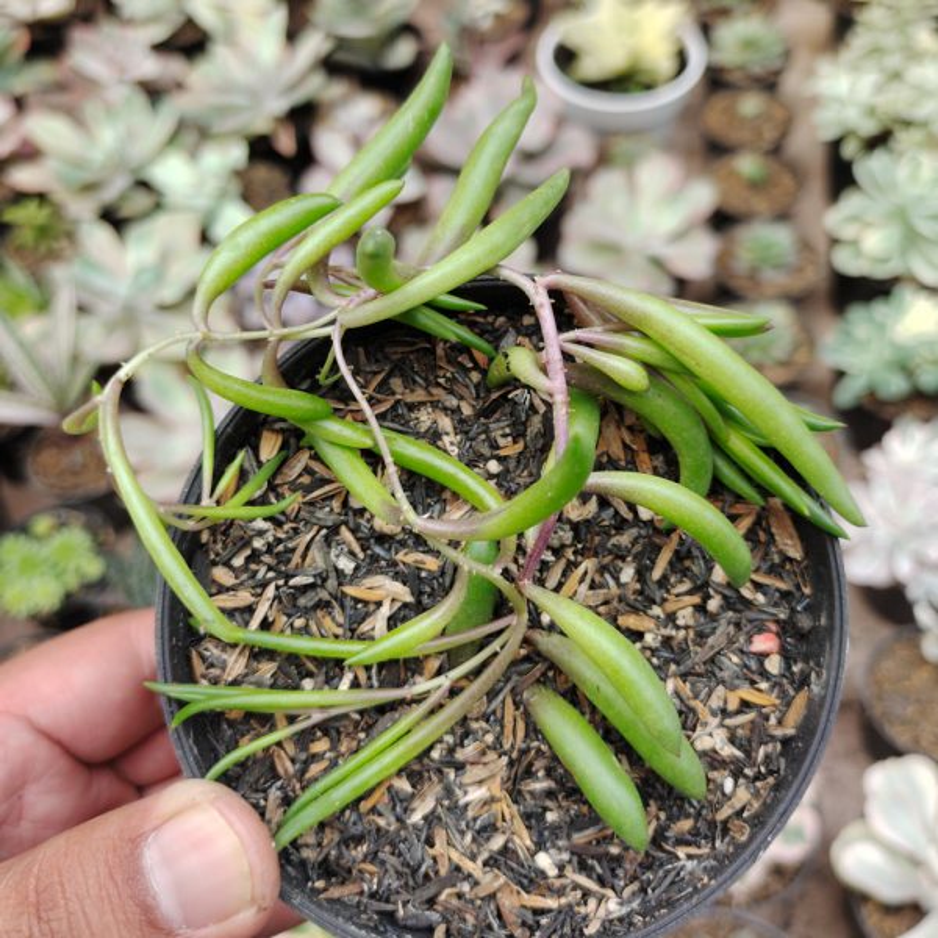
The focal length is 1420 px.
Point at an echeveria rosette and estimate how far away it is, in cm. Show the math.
Pixel: (641, 225)
Endpoints: (560, 236), (712, 213)
Size in the image = √((712 − 560)² + (236 − 213)²) = 154 px
Actual size ≈ 6.5 cm
Distance from the camera = focal length × actual size / size in the image = 1420 × 6.5 / 154 = 59.9 cm
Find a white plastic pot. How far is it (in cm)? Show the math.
Pixel: (624, 102)
Endpoints: (549, 89), (696, 86)
Size in the image = √((696 − 549)² + (89 − 86)²) = 147 px
Actual size ≈ 6.7 cm
Distance from the camera = focal length × actual size / size in the image = 1420 × 6.7 / 147 = 64.7 cm
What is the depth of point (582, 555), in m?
0.356
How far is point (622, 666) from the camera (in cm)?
31.2
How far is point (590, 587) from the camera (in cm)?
35.3
